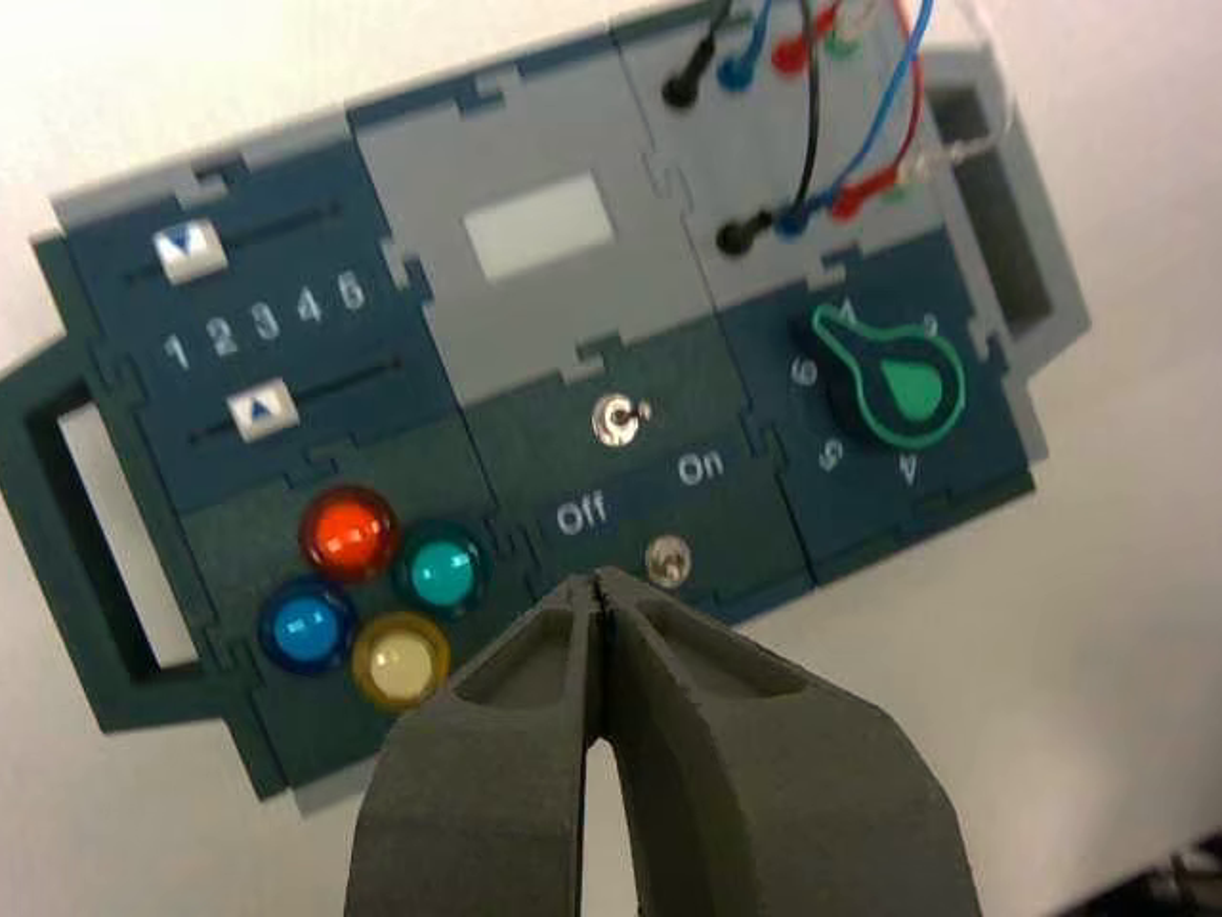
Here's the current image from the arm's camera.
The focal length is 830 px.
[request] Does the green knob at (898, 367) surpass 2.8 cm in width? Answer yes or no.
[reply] yes
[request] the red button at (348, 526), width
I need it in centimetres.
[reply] Around 3.0 cm across.
